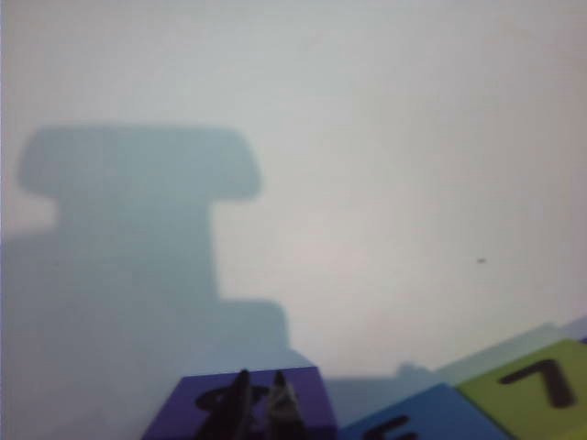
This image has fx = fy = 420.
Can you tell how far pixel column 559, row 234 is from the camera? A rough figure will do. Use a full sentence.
Seen from the camera, pixel column 559, row 234 lies at a depth of 17cm.
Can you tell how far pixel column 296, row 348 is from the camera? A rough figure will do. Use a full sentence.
Seen from the camera, pixel column 296, row 348 lies at a depth of 16cm.
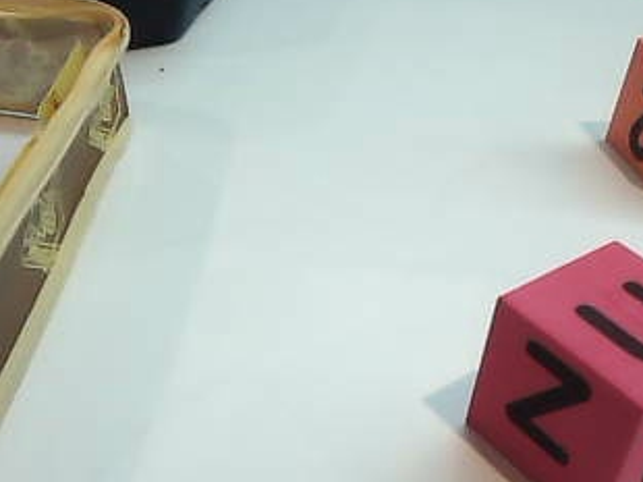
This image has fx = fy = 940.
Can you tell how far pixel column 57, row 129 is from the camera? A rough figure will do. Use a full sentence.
Seen from the camera, pixel column 57, row 129 lies at a depth of 30cm.
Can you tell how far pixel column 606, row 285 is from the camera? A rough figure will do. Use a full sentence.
Seen from the camera, pixel column 606, row 285 lies at a depth of 26cm.
